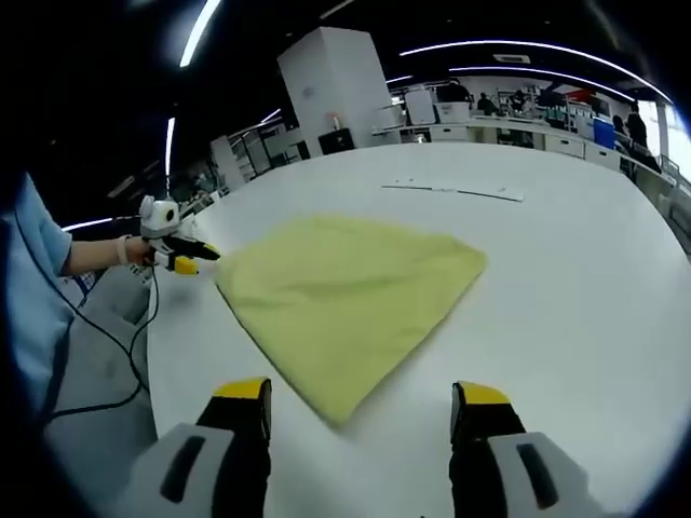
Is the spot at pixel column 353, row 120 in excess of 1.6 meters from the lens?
Yes.
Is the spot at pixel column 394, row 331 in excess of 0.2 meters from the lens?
No.
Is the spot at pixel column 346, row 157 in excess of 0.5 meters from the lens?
Yes.
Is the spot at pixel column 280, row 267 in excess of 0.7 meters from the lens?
No.
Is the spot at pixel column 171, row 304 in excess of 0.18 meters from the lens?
Yes.
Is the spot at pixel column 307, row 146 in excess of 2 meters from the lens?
Yes.
